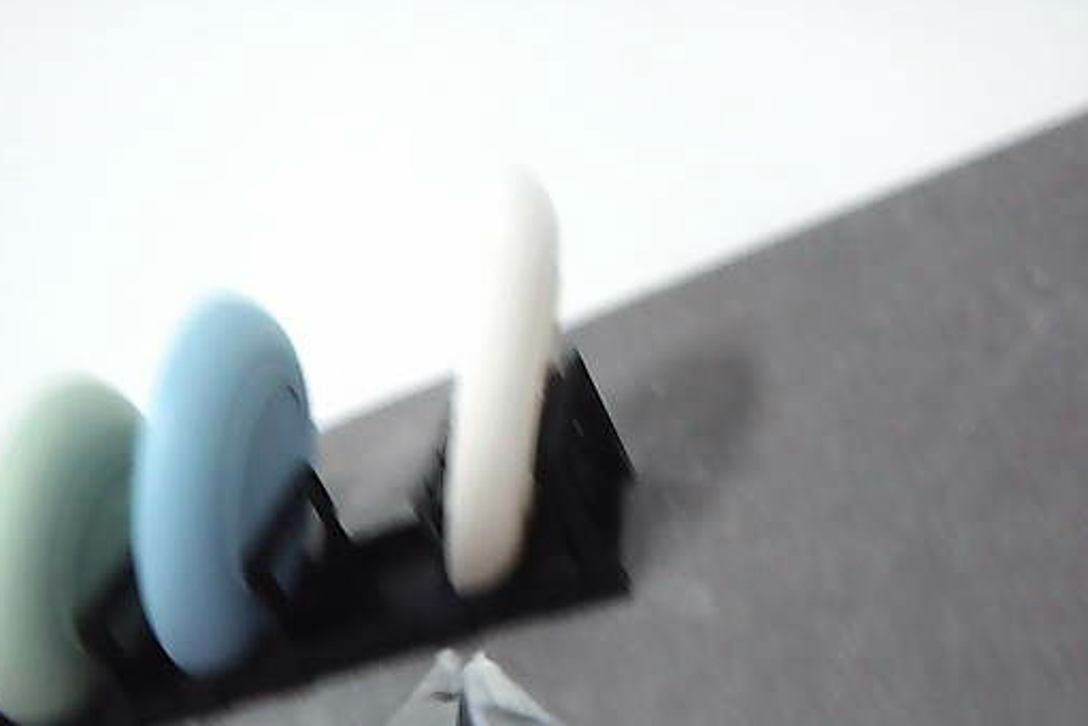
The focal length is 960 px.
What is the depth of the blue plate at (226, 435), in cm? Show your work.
Real size ≈ 17.6 cm
Opposite edges: (166, 653), (264, 313)
Size in the image = √((264 - 166)² + (653 - 313)²) = 354 px
Depth = focal length × real size / size in the image = 960 × 17.6 / 354 = 47.7 cm
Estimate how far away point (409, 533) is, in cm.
56.8
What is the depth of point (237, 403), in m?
0.452
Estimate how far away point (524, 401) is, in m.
0.387
